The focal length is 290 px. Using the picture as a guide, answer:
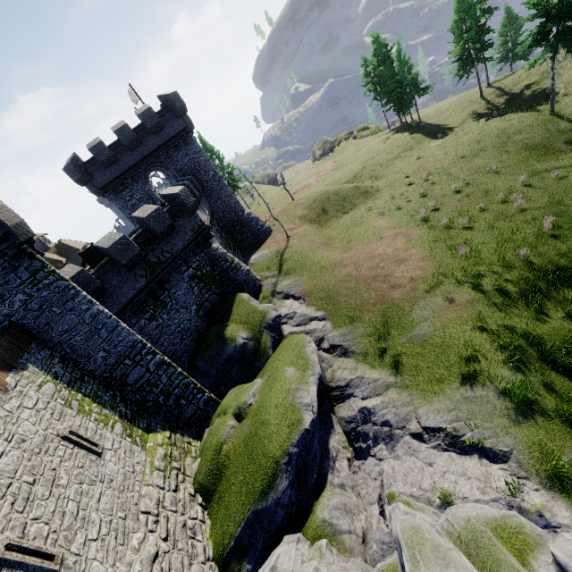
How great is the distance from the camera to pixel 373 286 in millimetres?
17984

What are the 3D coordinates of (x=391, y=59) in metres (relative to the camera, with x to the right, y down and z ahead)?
(16.13, -34.51, 43.56)

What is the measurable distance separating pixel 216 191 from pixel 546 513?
30.7 meters

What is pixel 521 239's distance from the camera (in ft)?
56.4

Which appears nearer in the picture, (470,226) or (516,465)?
(516,465)

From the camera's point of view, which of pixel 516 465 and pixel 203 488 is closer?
pixel 516 465

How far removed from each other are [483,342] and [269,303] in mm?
14224

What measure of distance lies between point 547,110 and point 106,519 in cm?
4191

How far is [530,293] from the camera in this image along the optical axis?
13.5 metres

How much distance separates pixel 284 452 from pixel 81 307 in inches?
403

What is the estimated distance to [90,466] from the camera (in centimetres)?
914

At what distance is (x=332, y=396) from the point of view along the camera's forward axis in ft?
51.3

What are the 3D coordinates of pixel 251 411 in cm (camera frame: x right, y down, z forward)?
(-165, 603, 1374)

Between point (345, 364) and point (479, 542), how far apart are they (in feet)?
35.9

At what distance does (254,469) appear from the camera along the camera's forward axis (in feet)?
35.7

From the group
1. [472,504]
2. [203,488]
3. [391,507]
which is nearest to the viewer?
[472,504]

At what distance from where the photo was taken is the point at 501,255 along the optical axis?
1545 cm

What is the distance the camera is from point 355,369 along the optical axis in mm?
15180

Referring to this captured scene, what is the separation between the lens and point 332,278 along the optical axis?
20.6 metres

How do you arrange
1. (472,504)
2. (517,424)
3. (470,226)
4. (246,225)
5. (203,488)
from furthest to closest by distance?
(246,225), (470,226), (203,488), (517,424), (472,504)

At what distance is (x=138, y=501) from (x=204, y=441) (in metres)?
4.25

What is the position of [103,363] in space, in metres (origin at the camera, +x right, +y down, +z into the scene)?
(-8.07, 3.41, 12.62)

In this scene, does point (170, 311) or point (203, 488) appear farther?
point (170, 311)
